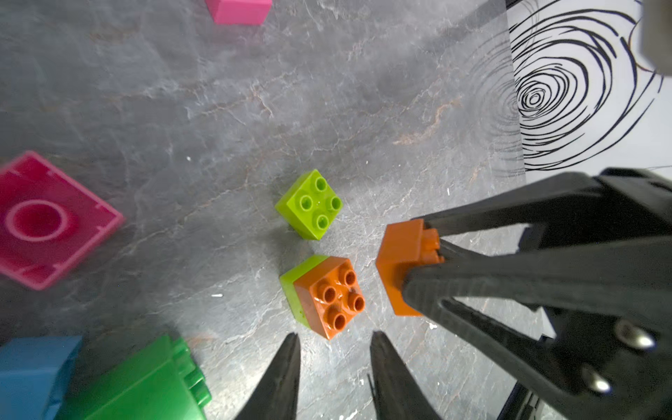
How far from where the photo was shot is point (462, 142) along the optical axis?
330mm

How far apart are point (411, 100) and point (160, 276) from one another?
0.266 meters

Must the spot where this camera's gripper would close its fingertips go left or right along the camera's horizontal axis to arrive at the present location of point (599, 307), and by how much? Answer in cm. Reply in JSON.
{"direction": "right", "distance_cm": 7.4}

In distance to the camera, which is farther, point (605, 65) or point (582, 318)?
point (605, 65)

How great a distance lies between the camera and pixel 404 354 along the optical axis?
226 mm

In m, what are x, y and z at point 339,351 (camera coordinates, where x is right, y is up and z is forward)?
(0.004, -0.101, 0.180)

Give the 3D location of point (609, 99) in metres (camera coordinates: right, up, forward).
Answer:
(0.521, 0.199, 0.444)

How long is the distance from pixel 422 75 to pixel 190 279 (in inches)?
11.75

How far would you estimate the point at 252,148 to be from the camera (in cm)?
14.9

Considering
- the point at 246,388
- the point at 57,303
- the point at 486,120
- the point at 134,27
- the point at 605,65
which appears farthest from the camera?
the point at 605,65

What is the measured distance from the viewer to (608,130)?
44.9 cm

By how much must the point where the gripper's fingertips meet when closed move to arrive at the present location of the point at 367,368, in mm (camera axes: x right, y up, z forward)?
(28, -73, 101)

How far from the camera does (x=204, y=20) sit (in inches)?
5.35

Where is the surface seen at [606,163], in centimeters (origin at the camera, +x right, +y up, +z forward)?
(53.1, 8.8, 45.6)

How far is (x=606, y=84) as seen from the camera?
17.49 inches

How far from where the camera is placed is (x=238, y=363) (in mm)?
136

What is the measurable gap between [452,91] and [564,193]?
0.899 ft

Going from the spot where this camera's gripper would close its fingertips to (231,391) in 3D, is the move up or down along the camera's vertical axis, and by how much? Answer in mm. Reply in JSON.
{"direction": "down", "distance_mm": 45}

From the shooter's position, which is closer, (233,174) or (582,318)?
(582,318)

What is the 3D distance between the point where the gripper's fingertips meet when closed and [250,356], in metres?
0.074

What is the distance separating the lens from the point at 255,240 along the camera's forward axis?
5.76 inches

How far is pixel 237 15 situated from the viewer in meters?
0.139

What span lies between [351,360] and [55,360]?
165 millimetres

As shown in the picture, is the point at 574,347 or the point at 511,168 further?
the point at 511,168

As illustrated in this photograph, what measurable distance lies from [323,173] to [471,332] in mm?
130

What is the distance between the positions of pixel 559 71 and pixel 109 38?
0.719 m

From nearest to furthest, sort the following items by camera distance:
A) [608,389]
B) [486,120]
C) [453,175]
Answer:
[608,389] → [453,175] → [486,120]
